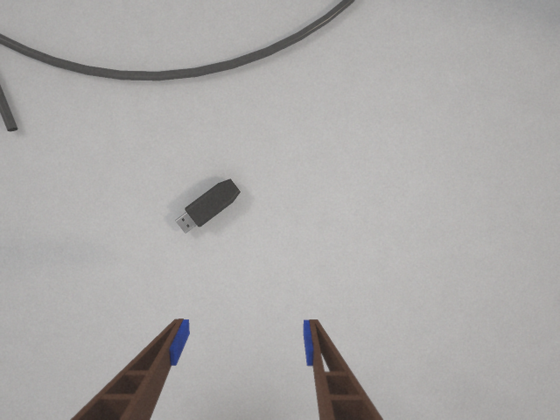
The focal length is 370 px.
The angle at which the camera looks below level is 83°.
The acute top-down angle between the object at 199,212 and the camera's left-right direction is 37°.
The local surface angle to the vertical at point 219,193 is 89°.
